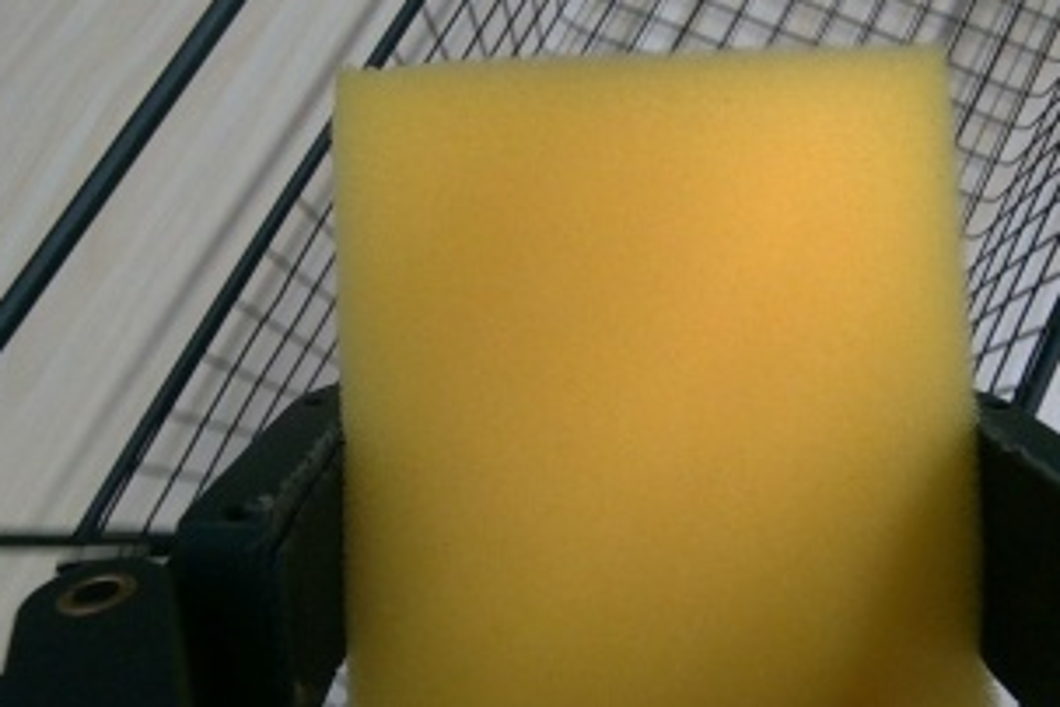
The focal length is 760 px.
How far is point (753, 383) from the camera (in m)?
0.079
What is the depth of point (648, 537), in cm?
7.8
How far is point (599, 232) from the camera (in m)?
0.079
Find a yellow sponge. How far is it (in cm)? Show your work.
Pixel: (648, 428)
Opposite edges: (349, 437), (971, 420)
Span in the image = √((971 - 349)² + (437 - 420)²) = 622 px
Actual span ≈ 6.7 cm
Distance from the camera = focal length · actual span / span in the image = 760 · 6.7 / 622 = 8.2 cm
